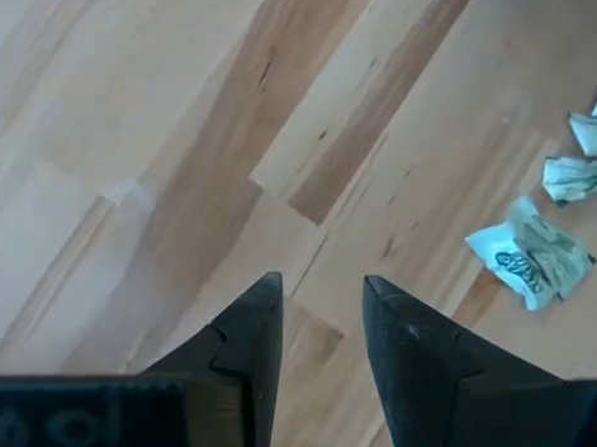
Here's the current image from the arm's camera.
The distance between the lens and pixel [143, 283] is 20cm.
The camera is separated from pixel [280, 413] by 21cm.
The estimated depth of pixel [451, 407] from the camera is 7cm.
From the look of it, pixel [493, 29] is 22cm from the camera.
